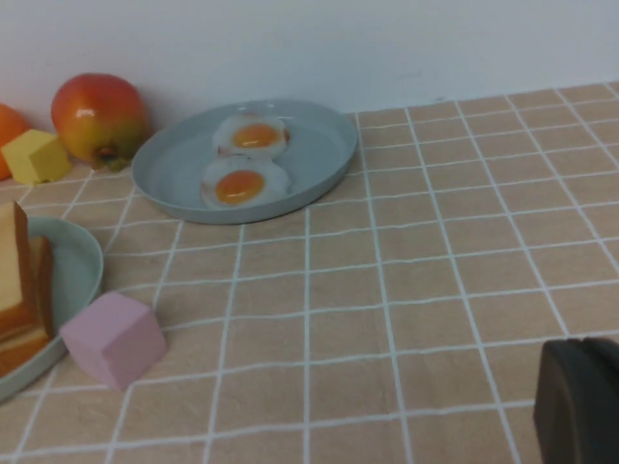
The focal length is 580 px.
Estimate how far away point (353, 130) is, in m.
0.49
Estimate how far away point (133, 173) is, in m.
0.47
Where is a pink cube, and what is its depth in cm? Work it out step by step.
Pixel: (112, 336)
Endpoints: (80, 368), (152, 311)
Apparent span = √((152 − 80)² + (368 − 311)²) = 92 px
Real span ≈ 5.1 cm
Depth = focal length × real span / apparent span = 580 × 5.1 / 92 = 32.2 cm
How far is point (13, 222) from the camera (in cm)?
36.6
